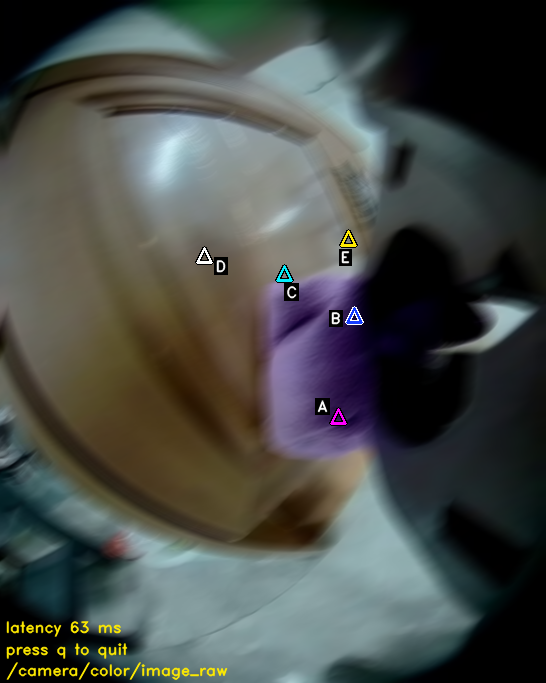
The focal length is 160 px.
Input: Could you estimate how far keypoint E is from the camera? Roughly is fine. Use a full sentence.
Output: The range from the camera to keypoint E is 5 in.
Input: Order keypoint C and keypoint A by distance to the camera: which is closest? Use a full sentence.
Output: Of keypoint C and keypoint A, the camera is closer to keypoint A.
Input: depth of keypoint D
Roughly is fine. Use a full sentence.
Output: The z-distance from the camera to keypoint D is 2 in.
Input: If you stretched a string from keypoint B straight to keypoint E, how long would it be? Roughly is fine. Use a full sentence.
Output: Measured point to point, keypoint B and keypoint E are 4 in apart.
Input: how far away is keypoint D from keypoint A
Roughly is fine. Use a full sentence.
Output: Measured in 3D, the distance from keypoint A to keypoint D is 3 in.
